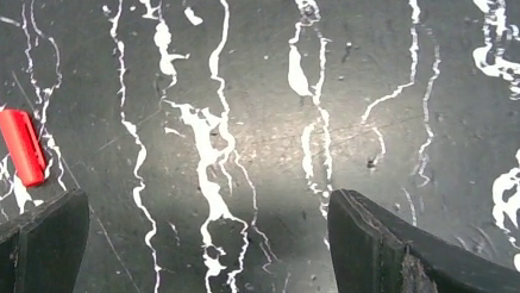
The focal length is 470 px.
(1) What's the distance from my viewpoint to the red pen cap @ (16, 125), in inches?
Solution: 9.5
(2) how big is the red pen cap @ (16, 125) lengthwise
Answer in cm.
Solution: 4.1
